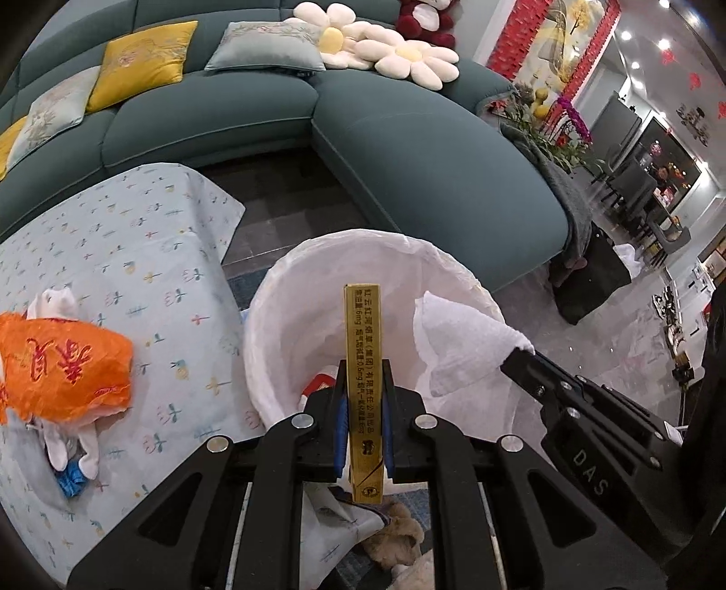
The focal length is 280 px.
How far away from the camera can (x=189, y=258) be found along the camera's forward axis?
0.24m

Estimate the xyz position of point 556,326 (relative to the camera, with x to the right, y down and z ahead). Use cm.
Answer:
(81.4, 13.6, 97.3)

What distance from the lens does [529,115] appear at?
1139mm

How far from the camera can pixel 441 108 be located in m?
0.79

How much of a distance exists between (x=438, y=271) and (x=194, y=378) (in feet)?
0.86

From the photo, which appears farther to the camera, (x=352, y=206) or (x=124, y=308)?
(x=352, y=206)

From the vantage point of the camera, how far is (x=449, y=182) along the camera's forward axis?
20.64 inches

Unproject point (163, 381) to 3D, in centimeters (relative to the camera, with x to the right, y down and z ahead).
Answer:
(-16.3, 7.0, 17.6)

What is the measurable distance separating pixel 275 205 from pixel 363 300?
0.93 metres

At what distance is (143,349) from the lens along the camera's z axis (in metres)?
0.18

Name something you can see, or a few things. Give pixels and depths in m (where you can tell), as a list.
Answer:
- white-lined bin [282, 318]: 0.251 m
- orange bag [68, 368]
- gold cigarette box [362, 363]: 0.099 m
- counter [150, 254]: 0.231 m

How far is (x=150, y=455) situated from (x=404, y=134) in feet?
2.40

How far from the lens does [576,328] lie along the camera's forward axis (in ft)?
3.31

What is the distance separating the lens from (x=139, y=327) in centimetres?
19.1

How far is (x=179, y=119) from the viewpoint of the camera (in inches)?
20.86

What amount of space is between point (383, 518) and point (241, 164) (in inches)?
47.42

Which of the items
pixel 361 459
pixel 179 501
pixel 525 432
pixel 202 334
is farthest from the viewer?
pixel 525 432

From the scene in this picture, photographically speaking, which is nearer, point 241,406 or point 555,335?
point 241,406
